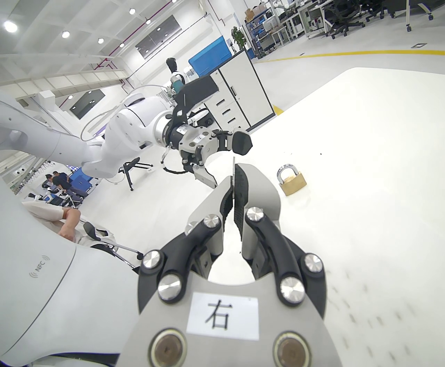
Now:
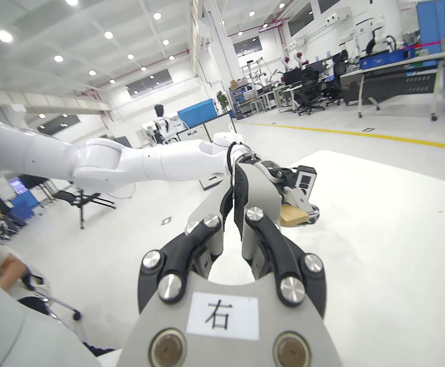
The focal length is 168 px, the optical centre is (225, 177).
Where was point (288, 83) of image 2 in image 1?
[316, 0]
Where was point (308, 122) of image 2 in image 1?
[344, 45]
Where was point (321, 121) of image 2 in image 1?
[360, 42]
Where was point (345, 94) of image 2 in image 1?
[389, 3]
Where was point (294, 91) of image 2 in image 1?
[325, 7]
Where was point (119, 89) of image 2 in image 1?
[130, 52]
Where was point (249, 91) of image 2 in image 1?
[268, 20]
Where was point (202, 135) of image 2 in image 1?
[218, 82]
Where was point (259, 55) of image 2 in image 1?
out of view
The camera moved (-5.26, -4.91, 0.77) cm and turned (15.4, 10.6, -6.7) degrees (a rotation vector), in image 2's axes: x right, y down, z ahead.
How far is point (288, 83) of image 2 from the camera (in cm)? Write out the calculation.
Same point in image 1: (316, 0)
Lens distortion: too large to triangulate
Estimated depth ≈ 403.9 cm
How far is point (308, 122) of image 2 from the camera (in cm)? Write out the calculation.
Same point in image 1: (344, 45)
Lens distortion: too large to triangulate
Estimated depth ≈ 333.7 cm
